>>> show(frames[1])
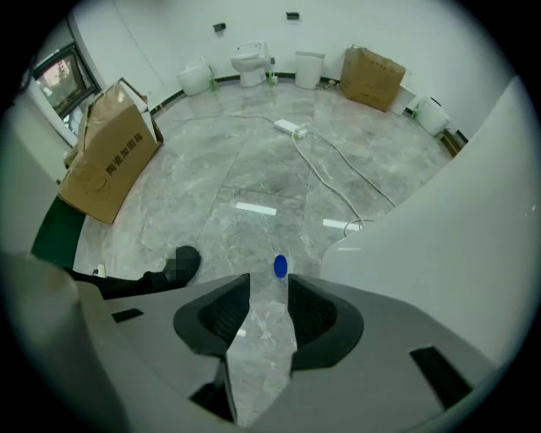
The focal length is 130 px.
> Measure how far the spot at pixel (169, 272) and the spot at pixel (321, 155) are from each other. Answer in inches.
It's about 35.0 inches.
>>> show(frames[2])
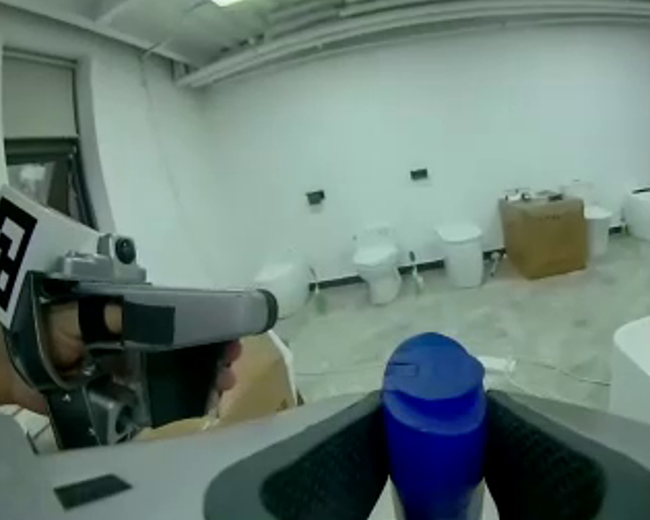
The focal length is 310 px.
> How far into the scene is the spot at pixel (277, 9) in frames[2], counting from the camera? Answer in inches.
About 101.1 inches from the camera.
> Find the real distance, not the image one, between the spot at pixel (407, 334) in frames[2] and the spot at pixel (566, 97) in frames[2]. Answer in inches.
It comes to 113.1 inches.
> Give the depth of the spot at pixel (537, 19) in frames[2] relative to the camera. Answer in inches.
Estimated at 82.1 inches.
